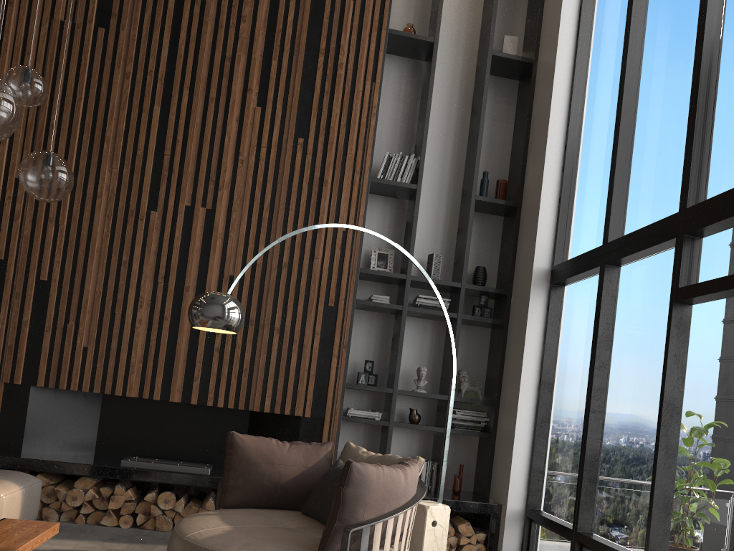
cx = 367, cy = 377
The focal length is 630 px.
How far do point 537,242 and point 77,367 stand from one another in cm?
391

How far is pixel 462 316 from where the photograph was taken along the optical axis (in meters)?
5.66

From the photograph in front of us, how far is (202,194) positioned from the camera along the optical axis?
5172 millimetres

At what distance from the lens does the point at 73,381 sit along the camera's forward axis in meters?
4.96

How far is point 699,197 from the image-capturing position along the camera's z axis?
143 inches

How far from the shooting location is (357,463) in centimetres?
317

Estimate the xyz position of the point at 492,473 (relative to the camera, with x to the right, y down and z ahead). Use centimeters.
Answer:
(113, 87, 565)

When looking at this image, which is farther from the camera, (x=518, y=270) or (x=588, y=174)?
(x=518, y=270)

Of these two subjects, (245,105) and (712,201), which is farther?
(245,105)

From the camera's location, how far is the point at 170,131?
512 cm

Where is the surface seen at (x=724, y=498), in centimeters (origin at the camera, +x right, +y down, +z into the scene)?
(368, 125, 646)

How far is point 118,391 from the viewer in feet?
16.5

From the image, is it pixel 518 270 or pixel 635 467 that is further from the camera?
pixel 518 270

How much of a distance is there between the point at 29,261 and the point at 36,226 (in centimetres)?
28

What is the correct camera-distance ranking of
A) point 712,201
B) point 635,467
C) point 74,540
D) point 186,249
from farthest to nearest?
point 186,249
point 74,540
point 635,467
point 712,201

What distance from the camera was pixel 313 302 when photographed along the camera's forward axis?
17.3 ft

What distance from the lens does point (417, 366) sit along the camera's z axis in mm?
5929

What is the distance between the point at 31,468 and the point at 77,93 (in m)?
2.98

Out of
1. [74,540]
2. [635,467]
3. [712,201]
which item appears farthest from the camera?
[74,540]

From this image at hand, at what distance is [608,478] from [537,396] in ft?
3.84

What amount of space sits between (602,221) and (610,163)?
1.46 ft

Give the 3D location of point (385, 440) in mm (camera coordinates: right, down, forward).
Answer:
(169, 555, 5587)

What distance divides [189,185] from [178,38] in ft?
4.00
